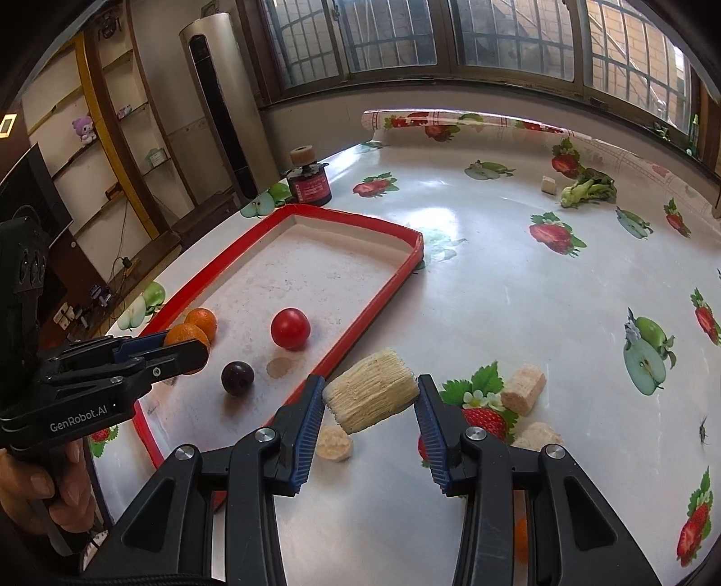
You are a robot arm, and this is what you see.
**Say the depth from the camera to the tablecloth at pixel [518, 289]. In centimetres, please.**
22.5 centimetres

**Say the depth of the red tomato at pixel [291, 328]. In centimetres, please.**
20.7 centimetres

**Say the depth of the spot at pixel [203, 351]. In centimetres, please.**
15.4 centimetres

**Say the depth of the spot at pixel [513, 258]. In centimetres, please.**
25.0 centimetres

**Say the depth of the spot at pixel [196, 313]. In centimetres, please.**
22.8 centimetres

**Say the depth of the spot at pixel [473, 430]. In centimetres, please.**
7.5 centimetres

